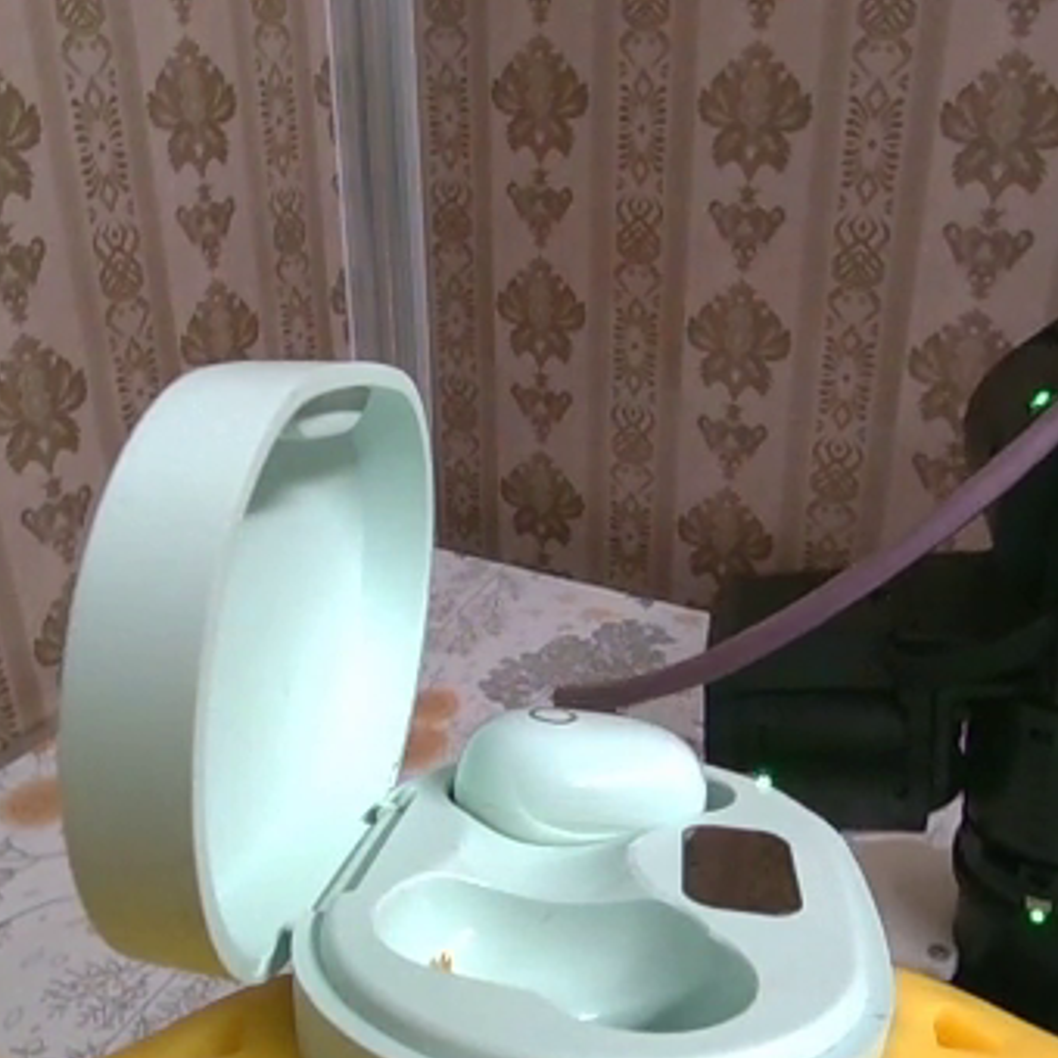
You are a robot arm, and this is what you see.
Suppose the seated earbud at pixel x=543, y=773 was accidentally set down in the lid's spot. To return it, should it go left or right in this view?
right
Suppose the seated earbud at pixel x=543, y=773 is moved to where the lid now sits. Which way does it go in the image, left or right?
left
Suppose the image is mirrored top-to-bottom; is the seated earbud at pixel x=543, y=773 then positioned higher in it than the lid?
yes
